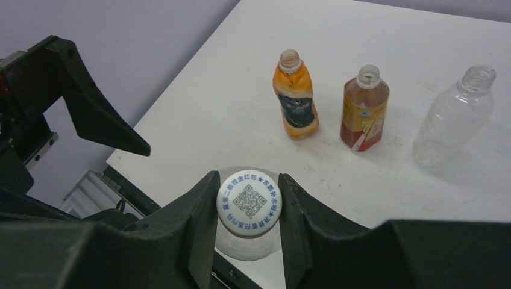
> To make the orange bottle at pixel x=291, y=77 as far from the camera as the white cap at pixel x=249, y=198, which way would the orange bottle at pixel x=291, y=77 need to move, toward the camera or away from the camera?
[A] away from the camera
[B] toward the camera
[B]
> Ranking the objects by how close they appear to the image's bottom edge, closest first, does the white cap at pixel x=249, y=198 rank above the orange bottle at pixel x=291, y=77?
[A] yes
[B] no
[A]
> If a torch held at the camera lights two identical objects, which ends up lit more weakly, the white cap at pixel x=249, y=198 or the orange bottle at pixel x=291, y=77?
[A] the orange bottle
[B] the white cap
[A]
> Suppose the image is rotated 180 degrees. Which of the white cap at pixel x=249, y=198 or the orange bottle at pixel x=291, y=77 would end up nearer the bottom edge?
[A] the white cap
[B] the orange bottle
[B]
